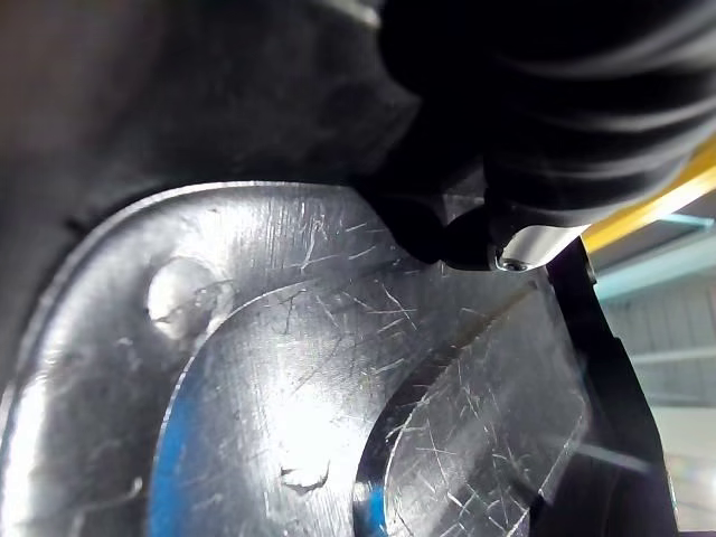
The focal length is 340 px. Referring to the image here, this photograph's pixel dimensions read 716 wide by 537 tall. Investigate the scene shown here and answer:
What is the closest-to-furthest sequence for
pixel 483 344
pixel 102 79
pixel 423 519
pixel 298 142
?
pixel 102 79 → pixel 298 142 → pixel 423 519 → pixel 483 344

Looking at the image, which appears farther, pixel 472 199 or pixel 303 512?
pixel 472 199

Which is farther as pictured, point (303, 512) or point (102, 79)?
point (303, 512)

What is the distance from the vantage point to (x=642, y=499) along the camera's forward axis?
17.4 centimetres

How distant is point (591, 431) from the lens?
0.208 meters

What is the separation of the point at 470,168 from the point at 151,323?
3.63 inches

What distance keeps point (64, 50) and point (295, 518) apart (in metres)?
0.093

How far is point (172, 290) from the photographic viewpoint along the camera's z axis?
6.9 centimetres

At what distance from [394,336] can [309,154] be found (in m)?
0.053

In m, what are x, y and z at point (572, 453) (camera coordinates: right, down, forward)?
(0.108, 0.092, 0.178)

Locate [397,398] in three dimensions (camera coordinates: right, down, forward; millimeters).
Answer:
(9, 34, 96)

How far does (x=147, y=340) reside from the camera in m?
0.065

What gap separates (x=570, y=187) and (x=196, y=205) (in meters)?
0.078

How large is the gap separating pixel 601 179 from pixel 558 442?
6.22 inches

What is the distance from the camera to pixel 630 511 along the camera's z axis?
166 mm

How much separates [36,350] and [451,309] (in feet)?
0.338

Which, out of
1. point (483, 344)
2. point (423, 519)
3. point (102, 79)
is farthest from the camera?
point (483, 344)

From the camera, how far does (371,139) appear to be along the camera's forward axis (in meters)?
0.081

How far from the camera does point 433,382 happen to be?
10.6 centimetres

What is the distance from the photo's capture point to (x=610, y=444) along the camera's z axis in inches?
8.65

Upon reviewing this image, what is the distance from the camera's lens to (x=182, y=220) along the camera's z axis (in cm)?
7.1

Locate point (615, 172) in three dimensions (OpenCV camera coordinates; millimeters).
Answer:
(45, -19, 61)

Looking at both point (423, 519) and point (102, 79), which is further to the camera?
point (423, 519)
